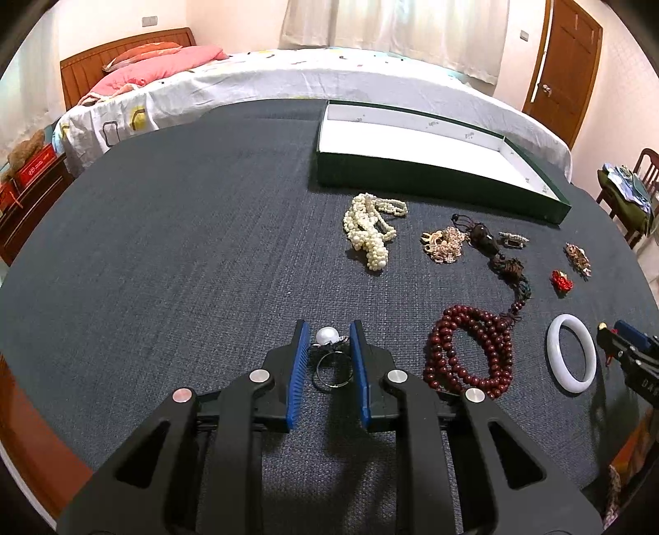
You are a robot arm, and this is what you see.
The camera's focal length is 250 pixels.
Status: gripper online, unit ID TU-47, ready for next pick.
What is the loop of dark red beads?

It is a beaded bracelet or necklace.

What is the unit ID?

TU-47

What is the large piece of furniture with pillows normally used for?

Sleeping

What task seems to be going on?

Sorting jewelry into a box

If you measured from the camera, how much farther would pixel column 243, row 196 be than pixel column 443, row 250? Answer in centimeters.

about 3.4 cm

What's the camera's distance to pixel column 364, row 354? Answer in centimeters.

about 9.0 cm

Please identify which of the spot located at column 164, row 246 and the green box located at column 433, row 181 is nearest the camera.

the spot located at column 164, row 246

